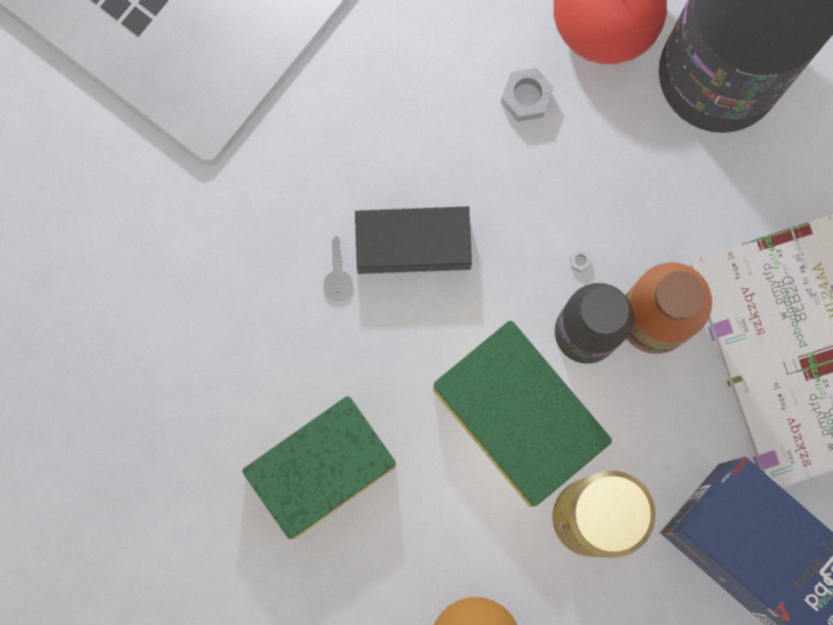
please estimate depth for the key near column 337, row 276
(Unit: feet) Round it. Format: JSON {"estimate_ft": 4}
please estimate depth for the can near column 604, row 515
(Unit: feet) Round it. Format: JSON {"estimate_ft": 4}
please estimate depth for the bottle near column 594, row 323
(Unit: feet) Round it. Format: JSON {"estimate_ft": 4}
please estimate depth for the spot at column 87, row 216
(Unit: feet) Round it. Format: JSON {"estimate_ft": 4}
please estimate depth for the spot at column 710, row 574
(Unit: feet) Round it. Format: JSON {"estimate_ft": 4}
